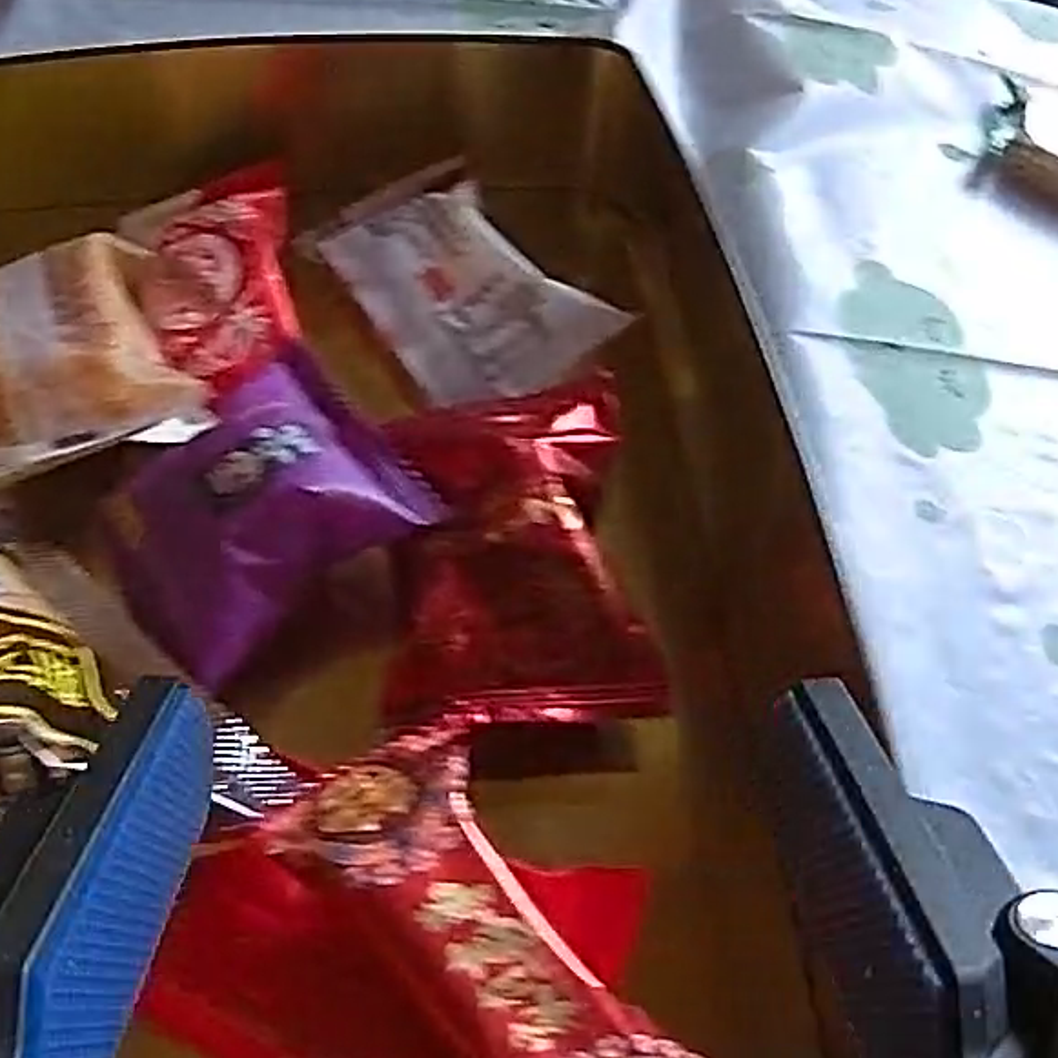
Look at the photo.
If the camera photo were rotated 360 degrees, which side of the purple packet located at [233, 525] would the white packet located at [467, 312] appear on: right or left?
right
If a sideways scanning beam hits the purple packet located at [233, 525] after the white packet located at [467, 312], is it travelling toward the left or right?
left
